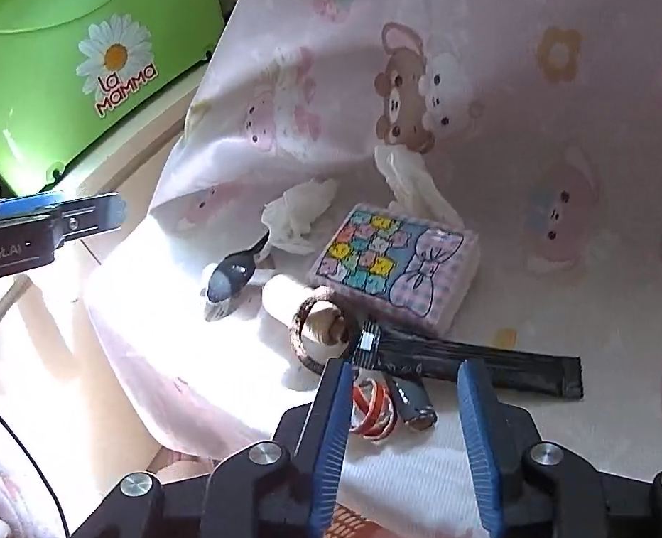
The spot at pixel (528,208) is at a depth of 24 centimeters.
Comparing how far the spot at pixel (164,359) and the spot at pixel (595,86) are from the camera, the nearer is the spot at pixel (595,86).
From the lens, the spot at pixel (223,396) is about 22 centimeters away.
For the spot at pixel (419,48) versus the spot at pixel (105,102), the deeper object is the spot at pixel (105,102).
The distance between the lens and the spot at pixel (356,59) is 24 centimeters.
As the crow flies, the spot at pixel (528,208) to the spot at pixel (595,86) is 9 centimeters.
